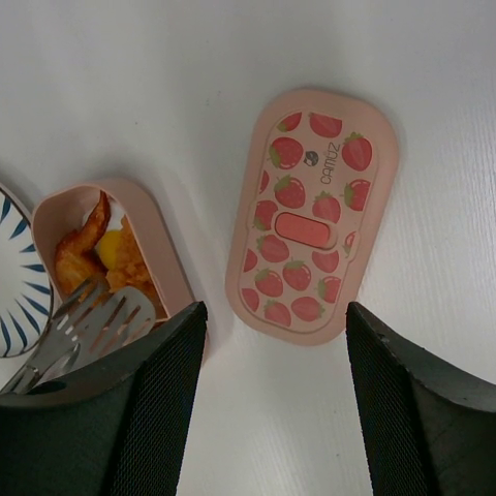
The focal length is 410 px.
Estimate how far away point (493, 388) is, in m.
0.08
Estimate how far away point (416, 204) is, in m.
0.27
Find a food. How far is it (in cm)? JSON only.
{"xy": [93, 250], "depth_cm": 34.7}
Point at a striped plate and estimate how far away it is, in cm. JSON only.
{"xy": [1, 288], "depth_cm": 40.9}
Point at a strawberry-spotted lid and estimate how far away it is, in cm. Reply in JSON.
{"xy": [322, 155], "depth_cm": 27.5}
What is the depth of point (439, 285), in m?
0.29
